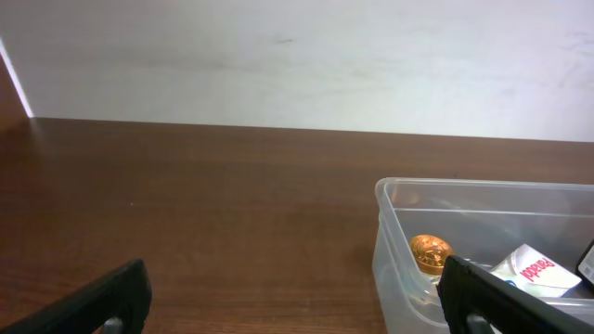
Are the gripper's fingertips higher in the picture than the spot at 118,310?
yes

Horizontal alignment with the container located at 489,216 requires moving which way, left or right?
right

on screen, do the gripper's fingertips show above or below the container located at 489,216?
below

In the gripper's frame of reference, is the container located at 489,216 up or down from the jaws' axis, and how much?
down 9.6 cm

